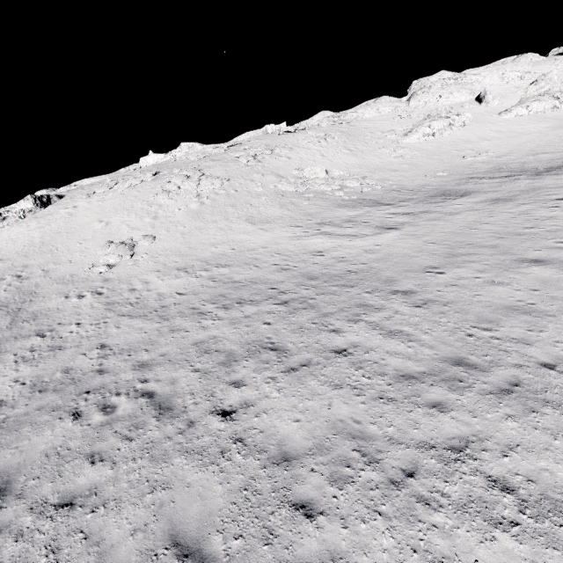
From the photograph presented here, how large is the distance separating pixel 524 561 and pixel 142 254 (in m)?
23.4

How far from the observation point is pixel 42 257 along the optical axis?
76.7 feet

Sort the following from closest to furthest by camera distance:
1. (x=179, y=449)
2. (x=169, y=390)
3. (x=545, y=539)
(x=545, y=539) < (x=179, y=449) < (x=169, y=390)

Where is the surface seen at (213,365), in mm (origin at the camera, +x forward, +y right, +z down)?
(10109, -2448, 3017)

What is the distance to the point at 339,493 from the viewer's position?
590cm

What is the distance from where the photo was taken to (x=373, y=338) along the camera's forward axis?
396 inches

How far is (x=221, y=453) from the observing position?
7.09 meters

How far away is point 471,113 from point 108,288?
56.5 m

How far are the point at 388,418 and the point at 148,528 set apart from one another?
5.92 meters

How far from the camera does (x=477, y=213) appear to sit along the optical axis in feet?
62.8

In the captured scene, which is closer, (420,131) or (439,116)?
(420,131)

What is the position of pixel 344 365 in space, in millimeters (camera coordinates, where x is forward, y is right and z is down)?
(9125, 2039, 2723)

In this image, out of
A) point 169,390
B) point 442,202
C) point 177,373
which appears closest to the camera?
point 169,390

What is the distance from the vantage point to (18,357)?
12.9m

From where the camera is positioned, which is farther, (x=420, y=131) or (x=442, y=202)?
(x=420, y=131)

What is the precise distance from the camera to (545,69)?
1946 inches

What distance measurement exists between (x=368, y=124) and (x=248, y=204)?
110 feet

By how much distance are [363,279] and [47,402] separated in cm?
1358

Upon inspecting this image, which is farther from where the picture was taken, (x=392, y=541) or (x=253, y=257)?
(x=253, y=257)

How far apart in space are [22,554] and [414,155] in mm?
44242

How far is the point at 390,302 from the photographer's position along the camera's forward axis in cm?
1177

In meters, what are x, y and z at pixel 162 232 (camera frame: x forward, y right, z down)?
(24.38, -10.32, -4.23)

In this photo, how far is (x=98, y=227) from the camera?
26.6 meters
